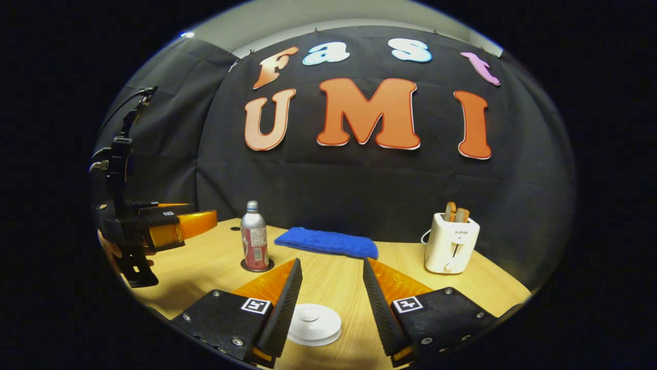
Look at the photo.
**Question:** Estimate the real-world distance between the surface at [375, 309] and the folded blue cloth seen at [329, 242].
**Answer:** Approximately 0.502 metres

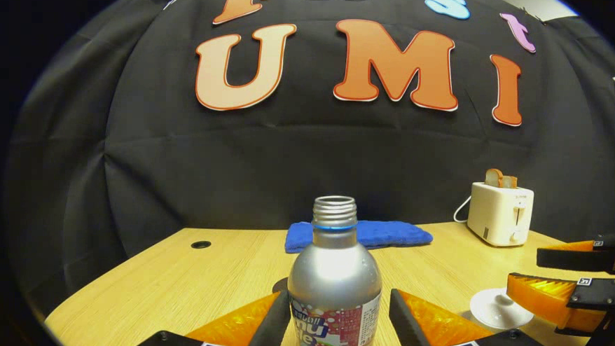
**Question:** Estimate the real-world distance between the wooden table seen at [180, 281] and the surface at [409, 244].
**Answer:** Approximately 0.489 metres

